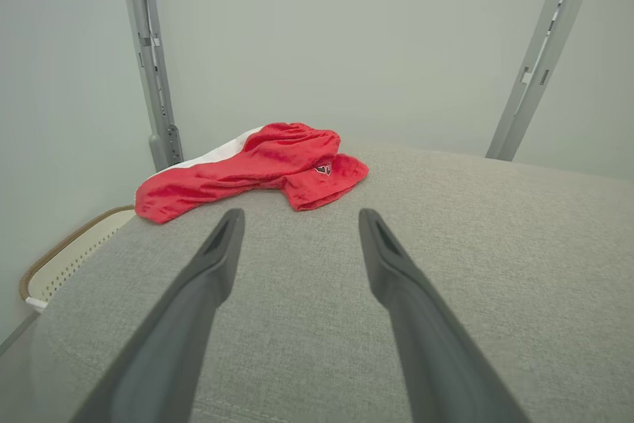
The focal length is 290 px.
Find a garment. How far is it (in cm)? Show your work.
Pixel: (288, 160)
Edge pixels: (147, 179), (358, 160)
Size in the image = √((358 − 147)² + (179 − 160)²) = 212 px
Real size ≈ 28.6 cm
Distance from the camera = focal length × real size ÷ size in the image = 290 × 28.6 ÷ 212 = 39.1 cm
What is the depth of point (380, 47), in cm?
71.6
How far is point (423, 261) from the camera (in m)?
0.269
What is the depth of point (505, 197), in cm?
36.3
